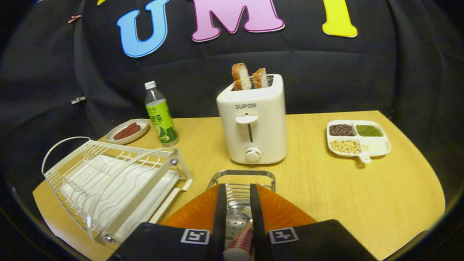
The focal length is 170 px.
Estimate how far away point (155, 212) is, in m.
0.21
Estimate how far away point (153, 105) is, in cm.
39.9
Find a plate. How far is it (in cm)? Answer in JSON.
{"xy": [142, 121], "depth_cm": 63.4}
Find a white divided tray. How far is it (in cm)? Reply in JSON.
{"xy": [375, 144], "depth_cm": 28.3}
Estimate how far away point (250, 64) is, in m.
0.57
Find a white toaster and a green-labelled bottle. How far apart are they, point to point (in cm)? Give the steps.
White toaster: pixel (252, 108), depth ≈ 26.9 cm
Green-labelled bottle: pixel (155, 99), depth ≈ 40.4 cm
Gap in the image plane ≈ 24.4 cm
Depth gap = 40.4 − 26.9 = 13.5 cm
Straight-line distance = √(gap in the image plane² + depth gap²) = √(24.4² + 13.5²) = 27.9 cm
